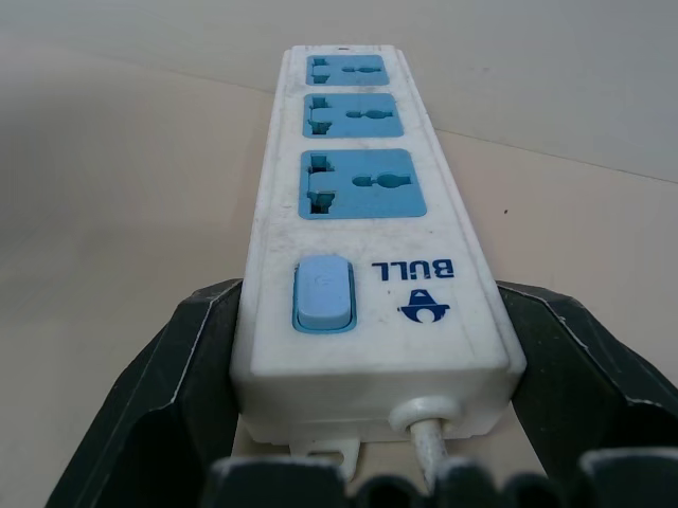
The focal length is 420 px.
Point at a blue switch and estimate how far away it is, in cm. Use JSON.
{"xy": [323, 280], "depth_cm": 8.4}
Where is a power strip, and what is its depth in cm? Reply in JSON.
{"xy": [375, 332], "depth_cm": 7.9}
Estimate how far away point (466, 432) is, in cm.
8.9
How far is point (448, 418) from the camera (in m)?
0.080
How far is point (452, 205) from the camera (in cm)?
10.7
